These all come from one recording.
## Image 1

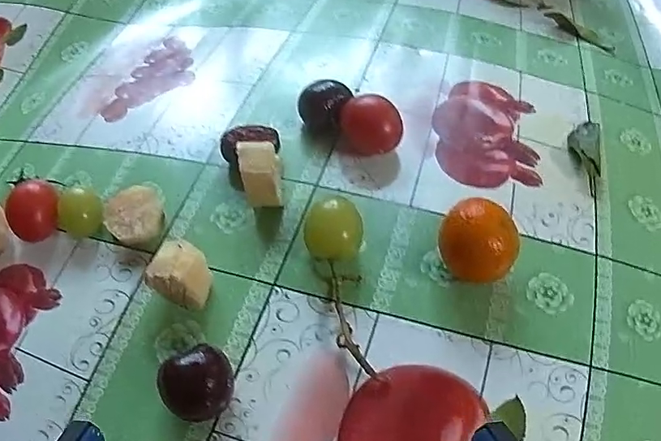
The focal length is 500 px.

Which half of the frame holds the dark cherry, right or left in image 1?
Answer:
left
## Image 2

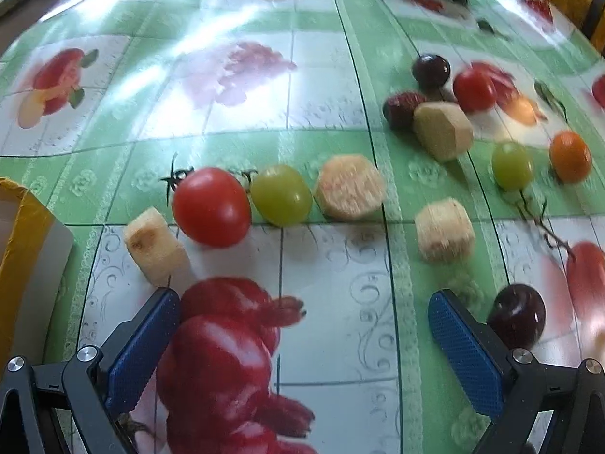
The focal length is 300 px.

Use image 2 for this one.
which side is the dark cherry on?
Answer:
right
